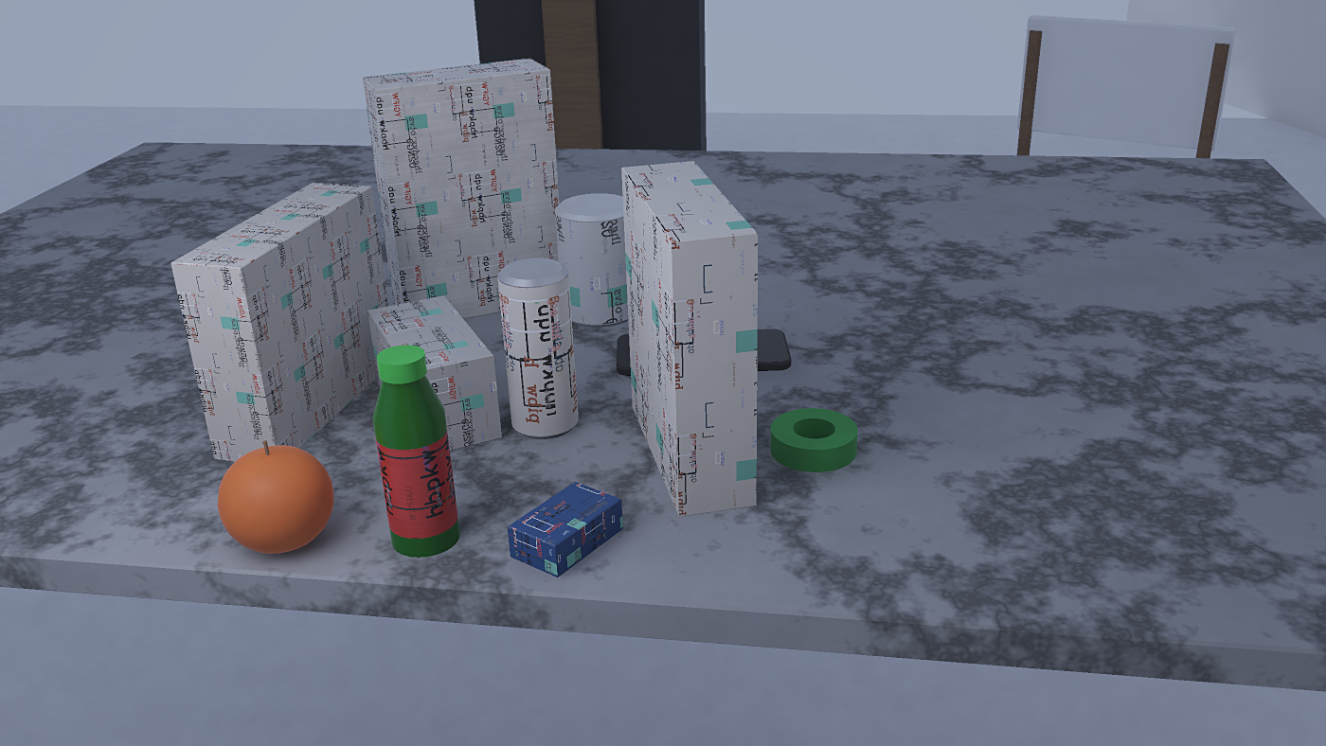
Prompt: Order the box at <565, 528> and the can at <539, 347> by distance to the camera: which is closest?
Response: the box

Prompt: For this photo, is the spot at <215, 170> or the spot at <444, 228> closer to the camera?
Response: the spot at <444, 228>

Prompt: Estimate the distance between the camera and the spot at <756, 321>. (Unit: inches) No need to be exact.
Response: ~31 in

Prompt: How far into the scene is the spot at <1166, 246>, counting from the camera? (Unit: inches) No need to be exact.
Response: ~50 in

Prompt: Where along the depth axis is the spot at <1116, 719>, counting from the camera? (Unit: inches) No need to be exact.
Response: ~74 in

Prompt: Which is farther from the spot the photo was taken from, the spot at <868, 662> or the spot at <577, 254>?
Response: the spot at <868, 662>

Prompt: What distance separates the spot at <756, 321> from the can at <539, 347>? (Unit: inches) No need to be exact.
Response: ~8 in

